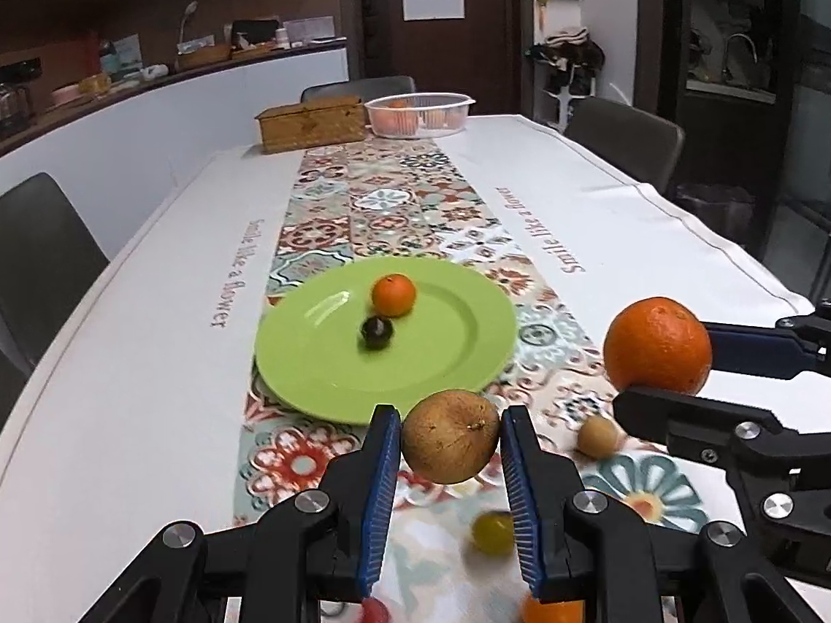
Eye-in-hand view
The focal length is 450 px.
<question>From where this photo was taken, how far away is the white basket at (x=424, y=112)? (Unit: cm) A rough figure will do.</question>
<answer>Approx. 96 cm.</answer>
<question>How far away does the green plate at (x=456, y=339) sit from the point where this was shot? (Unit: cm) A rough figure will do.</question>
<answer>Approx. 38 cm.</answer>
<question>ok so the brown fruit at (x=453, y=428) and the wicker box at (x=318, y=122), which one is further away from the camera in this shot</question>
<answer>The wicker box.</answer>
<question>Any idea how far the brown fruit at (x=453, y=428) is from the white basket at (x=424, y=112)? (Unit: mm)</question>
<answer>Approx. 970 mm.</answer>
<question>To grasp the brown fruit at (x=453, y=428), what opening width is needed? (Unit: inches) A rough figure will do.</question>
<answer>Approx. 1 in.</answer>
